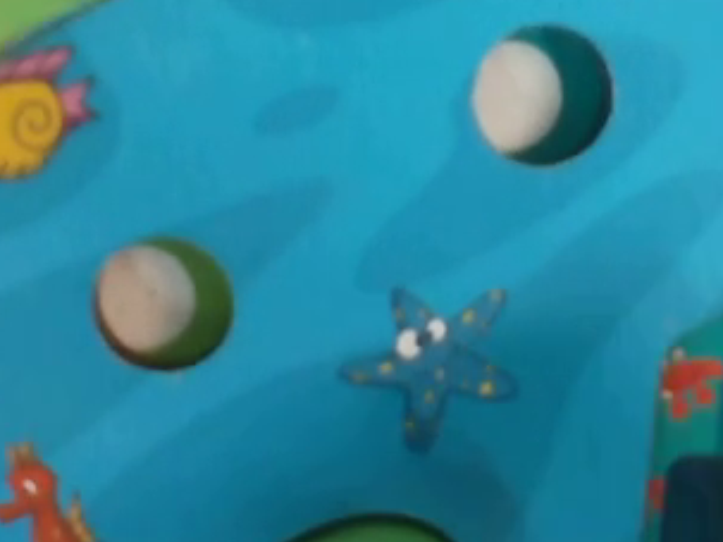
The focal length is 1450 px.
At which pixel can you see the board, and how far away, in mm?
[337,154], 122 mm

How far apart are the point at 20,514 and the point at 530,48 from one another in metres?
0.060

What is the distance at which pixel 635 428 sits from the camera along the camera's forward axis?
0.131 meters

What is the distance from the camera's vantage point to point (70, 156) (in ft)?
0.393

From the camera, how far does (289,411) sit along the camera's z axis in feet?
0.418

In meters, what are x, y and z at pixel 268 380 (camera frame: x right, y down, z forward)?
(-0.008, 0.010, 0.127)

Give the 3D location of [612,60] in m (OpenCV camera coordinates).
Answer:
(0.021, -0.018, 0.122)

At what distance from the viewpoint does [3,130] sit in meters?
0.119

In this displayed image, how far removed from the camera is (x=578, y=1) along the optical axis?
120 millimetres

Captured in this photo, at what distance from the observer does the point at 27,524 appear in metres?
0.129

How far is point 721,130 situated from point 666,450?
2.8 centimetres

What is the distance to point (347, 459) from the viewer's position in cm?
12.9

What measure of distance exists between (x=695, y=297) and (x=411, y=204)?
0.088ft

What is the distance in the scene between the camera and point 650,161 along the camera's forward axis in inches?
4.88

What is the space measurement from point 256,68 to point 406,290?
2.3 cm
